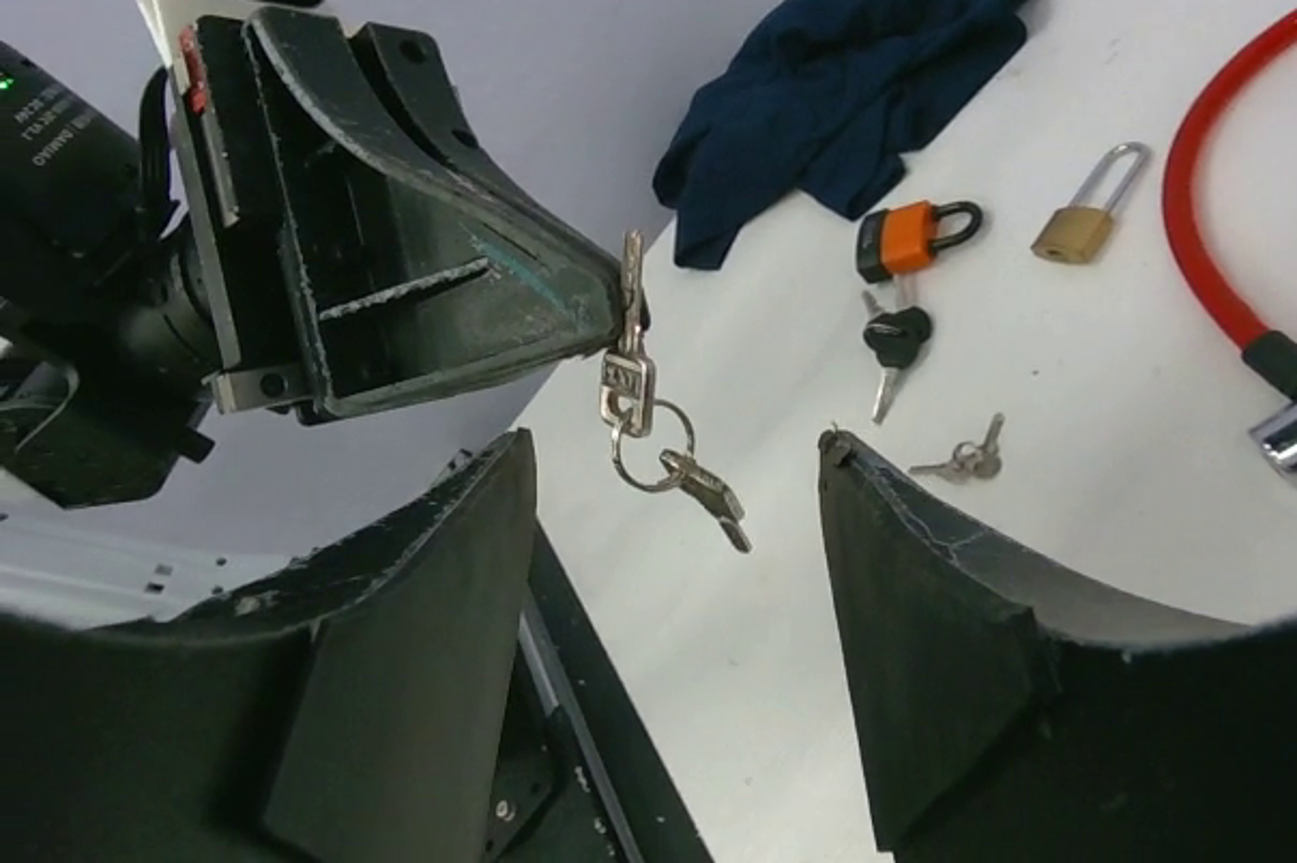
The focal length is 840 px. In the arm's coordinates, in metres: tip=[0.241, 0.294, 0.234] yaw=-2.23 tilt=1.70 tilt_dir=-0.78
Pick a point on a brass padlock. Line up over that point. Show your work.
Brass padlock: pixel (1076, 230)
Going straight down, the gripper lands at: (1161, 807)
Error right in the image ~ 0.068 m, after correcting for the viewing angle (in raw pixels, the point is left of the landing spot)
Error up in the image ~ 0.237 m
Image right, in the arm's axes = (cos(yaw), sin(yaw)) = (cos(-2.23), sin(-2.23)) = (-0.612, -0.790)
Image up, in the arm's axes = (-sin(yaw), cos(yaw)) = (0.790, -0.612)
Move = error right * image right + error up * image up = 0.068 * (-0.612, -0.790) + 0.237 * (0.790, -0.612) = (0.146, -0.199) m
Goal = tip + move = (0.241, 0.294) + (0.146, -0.199) = (0.387, 0.095) m
Length of the move = sqrt(0.146**2 + (-0.199)**2) = 0.247 m
Lined up to begin with (within 0.02 m)? 0.247 >= 0.02, so no
